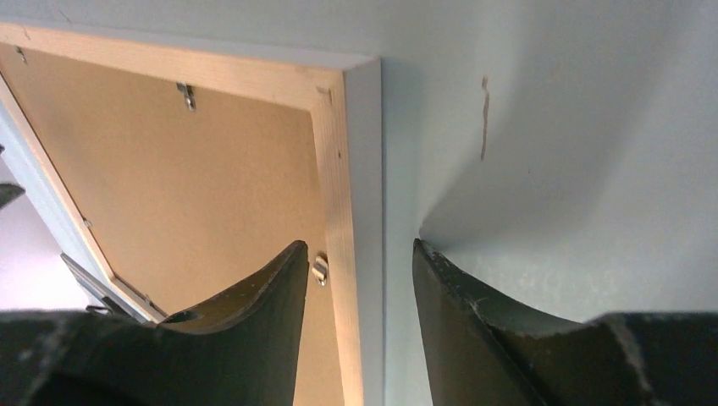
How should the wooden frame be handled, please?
Grip it gently by its wooden edge.
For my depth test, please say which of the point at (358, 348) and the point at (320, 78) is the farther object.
The point at (358, 348).
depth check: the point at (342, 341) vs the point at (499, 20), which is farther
The point at (342, 341).
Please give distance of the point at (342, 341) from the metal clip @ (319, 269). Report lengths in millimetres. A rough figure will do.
About 42 millimeters.
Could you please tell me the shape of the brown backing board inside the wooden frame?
The brown board is flat and appears rectangular.
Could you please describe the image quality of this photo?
Slightly soft and grainy, with dim lighting.
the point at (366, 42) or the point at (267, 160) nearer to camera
The point at (366, 42).
